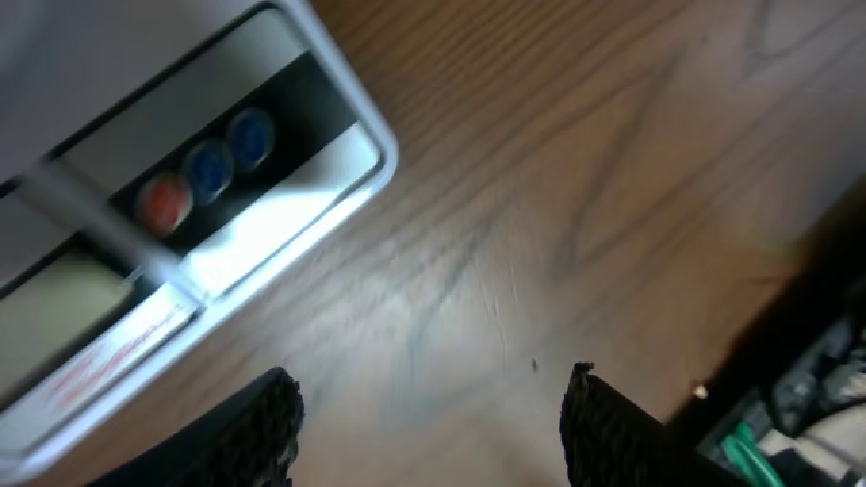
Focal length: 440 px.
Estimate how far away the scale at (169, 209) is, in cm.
11.3
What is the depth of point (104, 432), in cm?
14.2
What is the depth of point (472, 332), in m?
0.192
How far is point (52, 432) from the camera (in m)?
0.122
